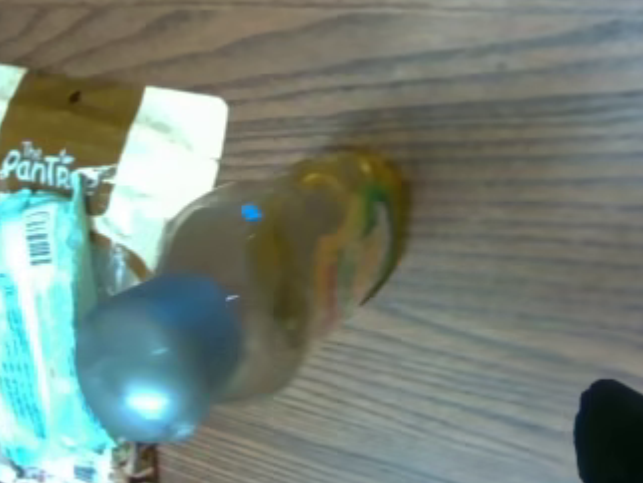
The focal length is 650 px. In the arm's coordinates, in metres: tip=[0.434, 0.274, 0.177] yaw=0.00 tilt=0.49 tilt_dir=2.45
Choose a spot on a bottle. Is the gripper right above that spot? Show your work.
Bottle: pixel (280, 246)
Going straight down, the gripper lands at: (441, 211)
Gap right in the picture ~ -0.025 m
Gap up in the picture ~ 0.007 m, ignoring height (the point only appears below the landing spot because of the viewpoint)
Picture right, in the arm's axes = (cos(yaw), sin(yaw)) = (cos(0.00), sin(0.00)) = (1.000, 0.000)
Picture up, in the arm's axes = (-sin(yaw), cos(yaw)) = (0.000, 1.000)
Move = gap right * picture right + gap up * picture up = -0.025 * (1.000, 0.000) + 0.007 * (0.000, 1.000) = (-0.025, 0.007) m
Goal = tip + move = (0.434, 0.274) + (-0.025, 0.007) = (0.409, 0.281) m
Length of the move = sqrt((-0.025)**2 + 0.007**2) = 0.026 m
Lined up (within 0.02 m)? 0.026 >= 0.02, so no
